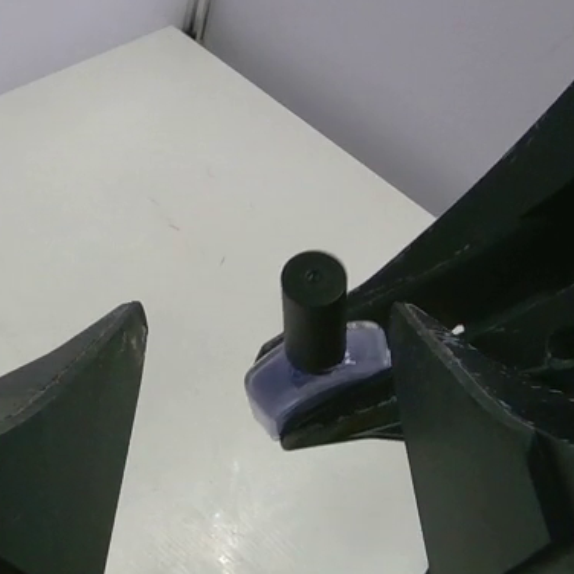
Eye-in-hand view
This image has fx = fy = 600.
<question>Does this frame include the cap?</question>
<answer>yes</answer>
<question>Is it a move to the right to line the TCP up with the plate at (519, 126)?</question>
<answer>No plate in view, so I can't say.</answer>
